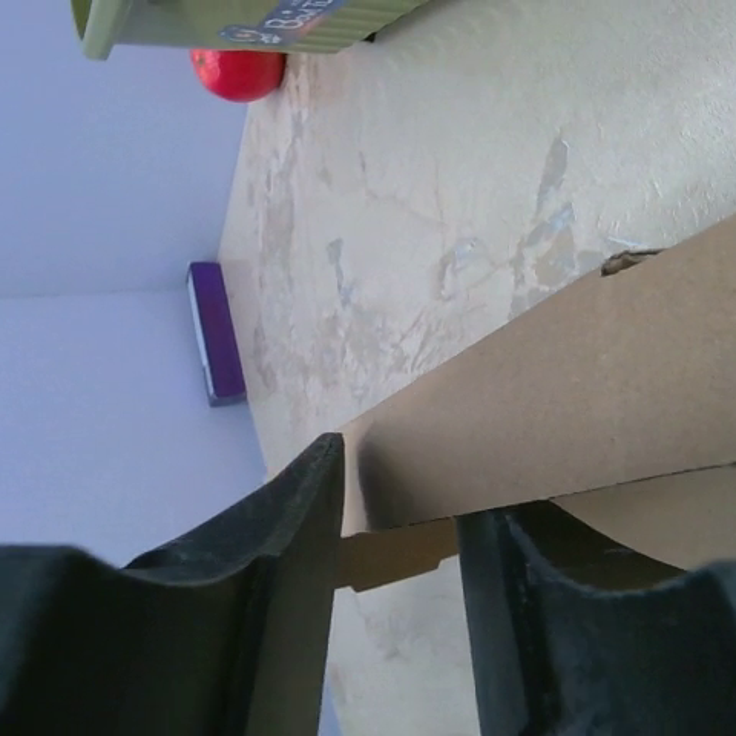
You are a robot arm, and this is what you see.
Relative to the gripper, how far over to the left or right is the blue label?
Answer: left 5.8 centimeters
